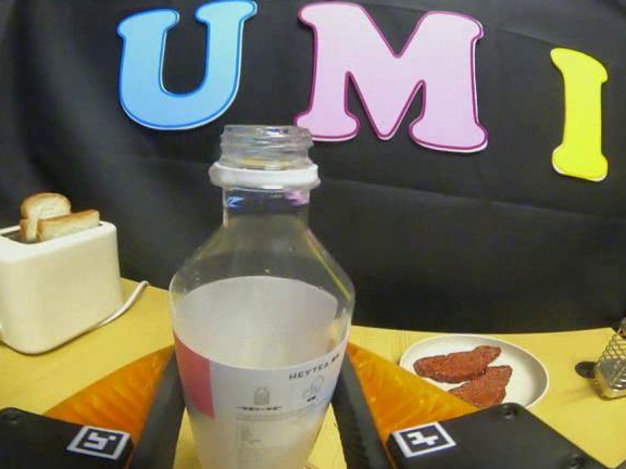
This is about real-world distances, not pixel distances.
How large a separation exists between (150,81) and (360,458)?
74.8 centimetres

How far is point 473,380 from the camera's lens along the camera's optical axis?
1.239 ft

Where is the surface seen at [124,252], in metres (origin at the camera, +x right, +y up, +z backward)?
(-0.396, -0.051, -0.681)

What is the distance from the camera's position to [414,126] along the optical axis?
56.3cm

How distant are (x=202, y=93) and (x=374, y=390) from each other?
643 millimetres

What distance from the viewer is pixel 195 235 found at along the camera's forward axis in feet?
2.137

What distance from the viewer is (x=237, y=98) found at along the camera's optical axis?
58.8cm

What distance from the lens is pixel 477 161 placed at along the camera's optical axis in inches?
22.12

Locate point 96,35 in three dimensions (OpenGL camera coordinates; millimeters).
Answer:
(-493, 529, -589)

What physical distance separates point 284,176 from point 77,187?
77.7cm

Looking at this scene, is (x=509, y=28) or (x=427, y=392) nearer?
(x=427, y=392)

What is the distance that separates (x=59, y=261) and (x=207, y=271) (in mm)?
379

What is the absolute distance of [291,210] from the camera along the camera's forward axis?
0.101 metres

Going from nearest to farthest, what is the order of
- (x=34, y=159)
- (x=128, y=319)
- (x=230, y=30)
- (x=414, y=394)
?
(x=414, y=394) → (x=128, y=319) → (x=230, y=30) → (x=34, y=159)

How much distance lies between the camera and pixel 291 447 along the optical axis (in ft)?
0.389

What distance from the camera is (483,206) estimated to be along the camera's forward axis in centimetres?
57.7

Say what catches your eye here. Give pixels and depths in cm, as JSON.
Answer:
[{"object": "bottle", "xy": [262, 318], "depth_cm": 9.5}, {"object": "plate", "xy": [529, 378], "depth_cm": 35.7}, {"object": "toaster", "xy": [45, 288], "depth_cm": 33.5}]

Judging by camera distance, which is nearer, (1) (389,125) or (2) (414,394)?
(2) (414,394)
